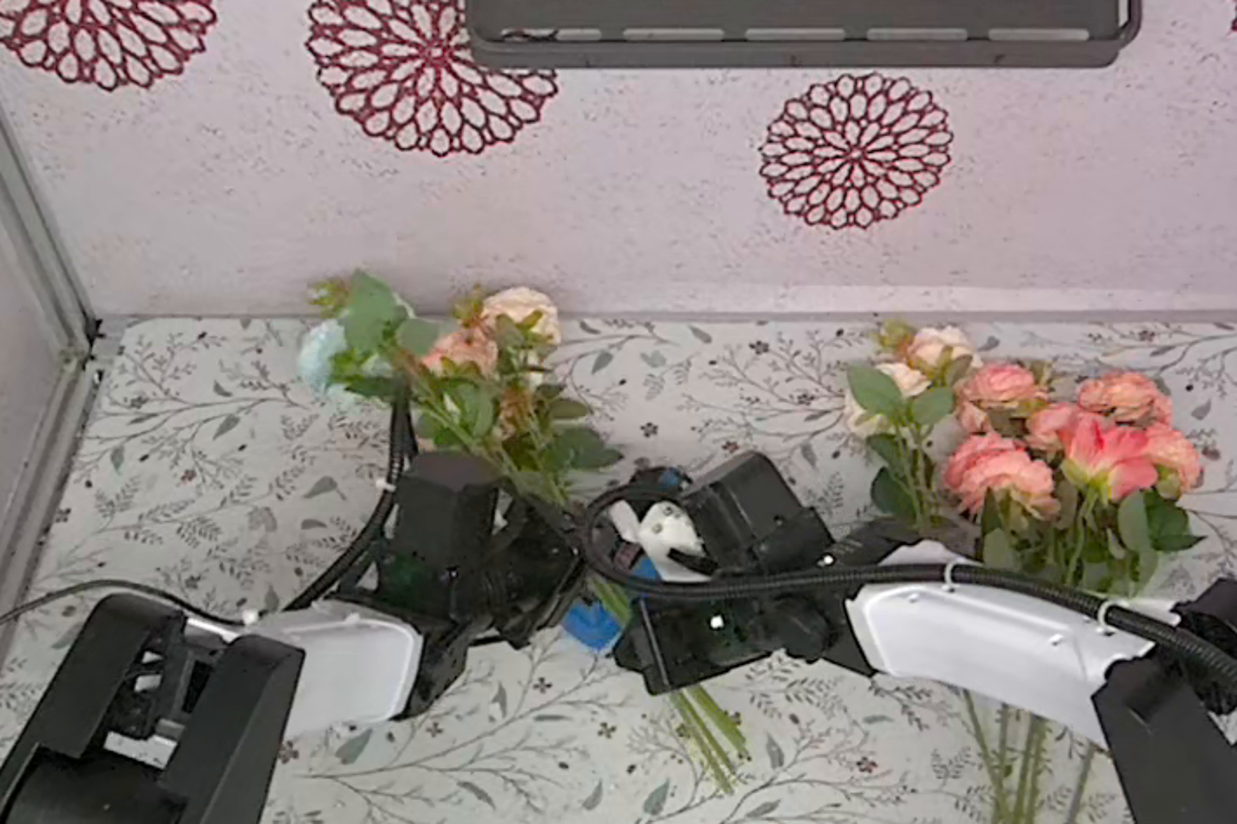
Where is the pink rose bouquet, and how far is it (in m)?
(1004, 452), 1.062 m
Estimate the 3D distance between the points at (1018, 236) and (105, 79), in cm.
81.8
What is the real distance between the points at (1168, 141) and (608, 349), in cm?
53.2
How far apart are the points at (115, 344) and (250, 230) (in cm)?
18.5
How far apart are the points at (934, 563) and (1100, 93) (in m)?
0.606
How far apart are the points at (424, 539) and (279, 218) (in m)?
0.516
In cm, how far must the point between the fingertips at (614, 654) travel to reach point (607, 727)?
6.6
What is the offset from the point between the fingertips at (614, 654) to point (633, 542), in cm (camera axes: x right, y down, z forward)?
1.4, -8.5, -5.4
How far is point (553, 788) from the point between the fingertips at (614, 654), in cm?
10.7
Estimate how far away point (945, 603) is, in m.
0.650
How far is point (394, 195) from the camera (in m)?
1.174
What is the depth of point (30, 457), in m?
1.202
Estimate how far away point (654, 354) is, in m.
1.222
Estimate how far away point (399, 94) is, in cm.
109.4
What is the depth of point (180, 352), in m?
1.226
